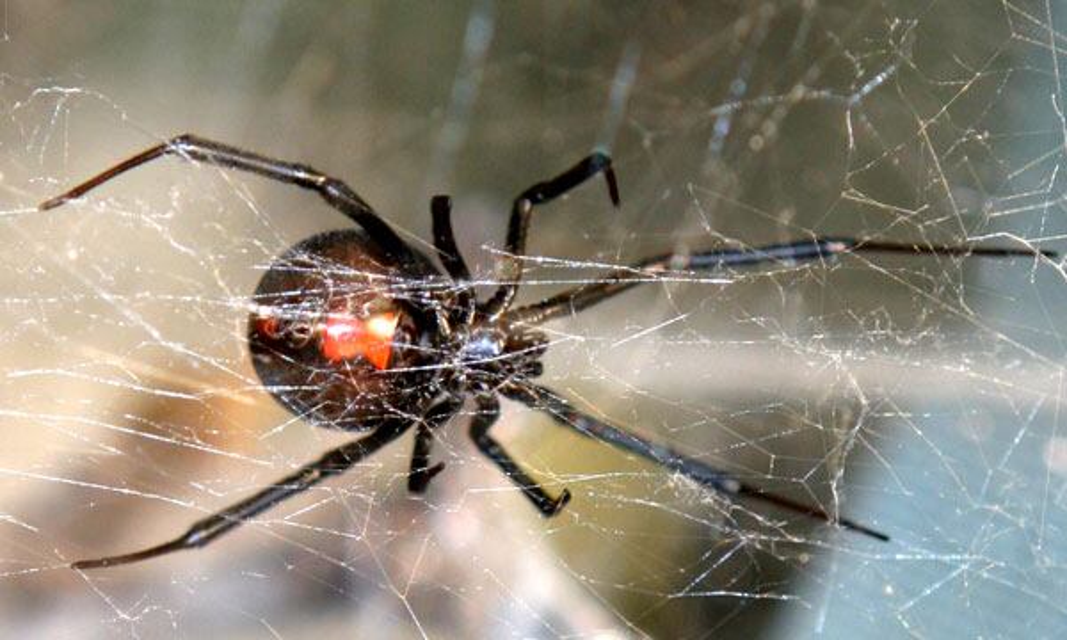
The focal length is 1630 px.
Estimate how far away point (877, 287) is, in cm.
6.6
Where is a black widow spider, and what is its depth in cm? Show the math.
Pixel: (438, 335)
Opposite edges: (40, 207), (1050, 256)
Apparent size = √((1050 − 40)² + (256 − 207)²) = 1011 px
Real size ≈ 3.9 cm
Distance from the camera = focal length × real size ÷ apparent size = 1630 × 3.9 ÷ 1011 = 6.3 cm
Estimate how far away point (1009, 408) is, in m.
0.07
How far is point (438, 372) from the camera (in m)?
0.07
